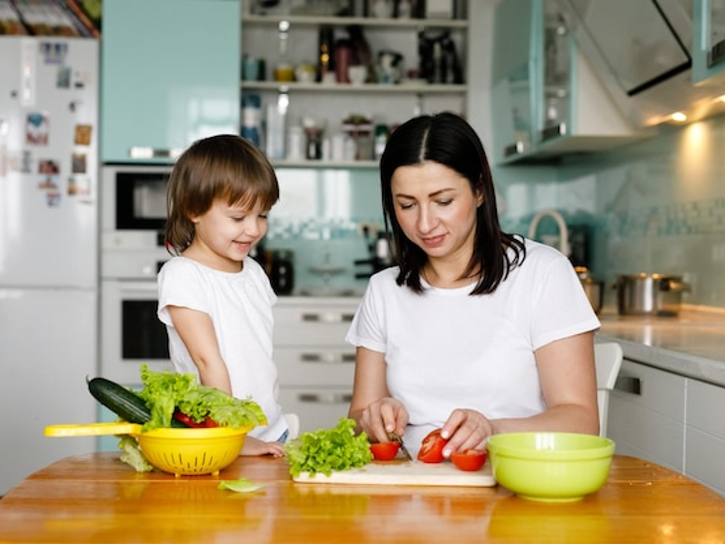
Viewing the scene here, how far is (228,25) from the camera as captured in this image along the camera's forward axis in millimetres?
4514

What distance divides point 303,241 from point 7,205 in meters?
1.38

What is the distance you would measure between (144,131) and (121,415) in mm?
3176

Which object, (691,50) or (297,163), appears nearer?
(691,50)

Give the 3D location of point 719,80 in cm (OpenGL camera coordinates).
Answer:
(89, 48, -256)

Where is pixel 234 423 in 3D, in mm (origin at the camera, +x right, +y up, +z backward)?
(-179, -211, -1443)

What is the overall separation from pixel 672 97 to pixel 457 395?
1668 millimetres

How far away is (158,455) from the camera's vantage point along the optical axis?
1454 mm

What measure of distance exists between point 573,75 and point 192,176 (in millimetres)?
2169

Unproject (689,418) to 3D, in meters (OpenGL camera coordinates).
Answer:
(0.71, -0.32, -2.25)

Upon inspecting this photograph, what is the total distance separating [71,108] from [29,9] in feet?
1.68

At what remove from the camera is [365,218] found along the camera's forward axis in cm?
504

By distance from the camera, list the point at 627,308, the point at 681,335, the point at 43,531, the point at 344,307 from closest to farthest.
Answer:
the point at 43,531, the point at 681,335, the point at 627,308, the point at 344,307

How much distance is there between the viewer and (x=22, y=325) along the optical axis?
4.42m

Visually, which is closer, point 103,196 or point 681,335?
point 681,335

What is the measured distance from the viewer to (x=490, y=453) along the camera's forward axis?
1375mm

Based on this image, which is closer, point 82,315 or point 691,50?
point 691,50

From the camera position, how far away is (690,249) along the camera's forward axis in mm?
3425

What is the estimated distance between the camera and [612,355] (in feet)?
7.03

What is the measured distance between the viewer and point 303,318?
437 cm

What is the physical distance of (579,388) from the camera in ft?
5.83

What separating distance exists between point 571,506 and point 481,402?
1.84 ft

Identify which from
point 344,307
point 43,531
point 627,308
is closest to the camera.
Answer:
point 43,531
